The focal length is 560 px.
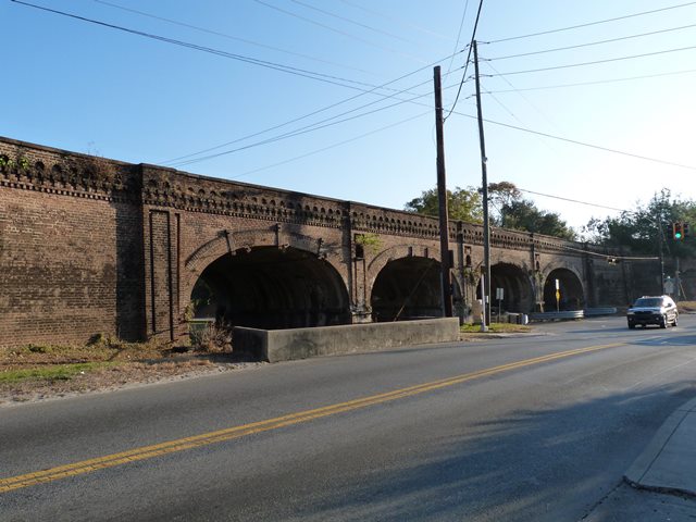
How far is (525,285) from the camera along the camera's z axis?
4122 centimetres

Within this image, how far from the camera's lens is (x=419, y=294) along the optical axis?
3572 centimetres

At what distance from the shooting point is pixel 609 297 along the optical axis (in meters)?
52.3

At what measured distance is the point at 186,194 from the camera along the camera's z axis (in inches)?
754

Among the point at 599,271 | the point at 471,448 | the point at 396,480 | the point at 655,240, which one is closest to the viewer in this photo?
the point at 396,480

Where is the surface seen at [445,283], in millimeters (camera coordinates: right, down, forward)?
(3931, 901, 22641)

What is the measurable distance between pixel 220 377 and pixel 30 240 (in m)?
7.91

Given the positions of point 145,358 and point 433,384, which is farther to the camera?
point 145,358

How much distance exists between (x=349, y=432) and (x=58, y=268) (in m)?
12.4

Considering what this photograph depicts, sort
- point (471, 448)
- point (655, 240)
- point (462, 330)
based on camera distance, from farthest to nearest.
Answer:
1. point (655, 240)
2. point (462, 330)
3. point (471, 448)

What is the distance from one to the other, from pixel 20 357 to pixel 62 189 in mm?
4871

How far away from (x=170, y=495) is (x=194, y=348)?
12114mm

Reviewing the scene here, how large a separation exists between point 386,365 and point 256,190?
1141 centimetres

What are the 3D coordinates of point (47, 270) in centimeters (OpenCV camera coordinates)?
(-833, 26, 1553)

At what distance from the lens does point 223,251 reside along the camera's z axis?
20406 mm

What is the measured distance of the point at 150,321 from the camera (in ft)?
57.1

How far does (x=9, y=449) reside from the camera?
600 cm

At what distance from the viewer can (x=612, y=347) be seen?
16.2 meters

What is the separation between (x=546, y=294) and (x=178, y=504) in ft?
168

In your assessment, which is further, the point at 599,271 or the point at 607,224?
the point at 607,224

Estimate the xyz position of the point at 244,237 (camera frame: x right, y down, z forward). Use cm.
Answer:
(-391, -88, 2109)

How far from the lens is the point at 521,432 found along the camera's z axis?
21.7 feet

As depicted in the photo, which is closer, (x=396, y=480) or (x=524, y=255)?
(x=396, y=480)
